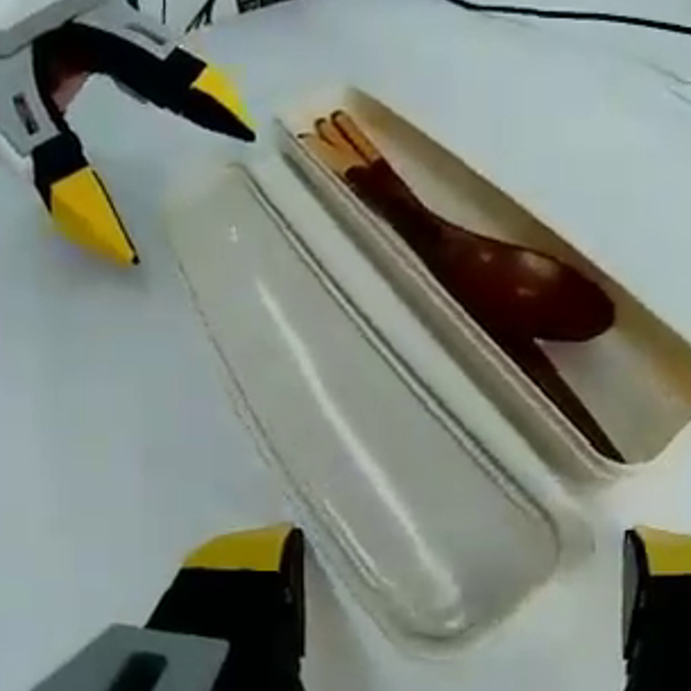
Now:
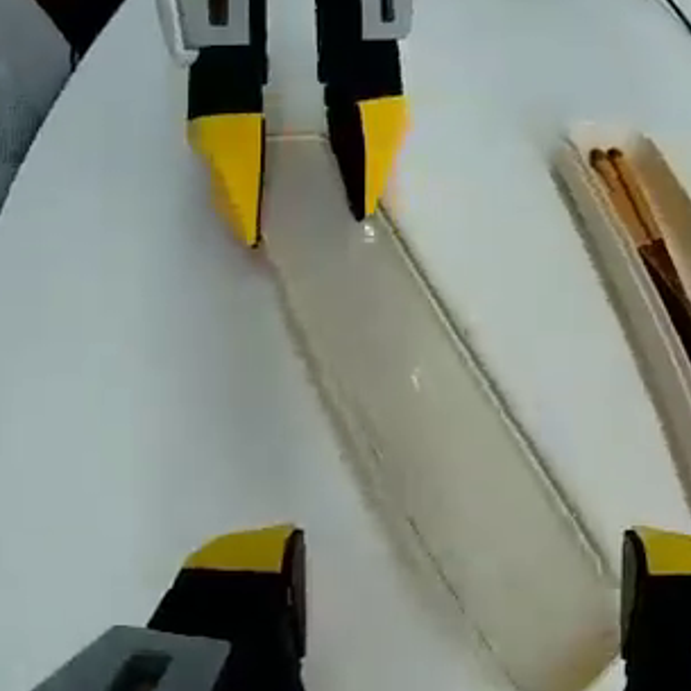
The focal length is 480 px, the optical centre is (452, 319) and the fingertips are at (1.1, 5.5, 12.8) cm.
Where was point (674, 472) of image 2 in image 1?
[452, 361]
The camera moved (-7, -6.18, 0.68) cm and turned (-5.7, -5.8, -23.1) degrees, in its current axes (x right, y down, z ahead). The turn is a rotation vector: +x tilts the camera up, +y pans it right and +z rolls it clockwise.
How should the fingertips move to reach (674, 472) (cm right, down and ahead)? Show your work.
In image 1: (452, 361)
Lens distortion: too large to triangulate
Estimated depth ≈ 15.6 cm
Right of the camera ≈ 8.1 cm
Down from the camera ≈ 5.6 cm
Offset = (right, down, depth) - fingertips = (8.1, 5.6, 15.6) - (1.1, 5.5, 12.8) = (7.0, 0.1, 2.8) cm
If I closed now, would that point be between the fingertips? no
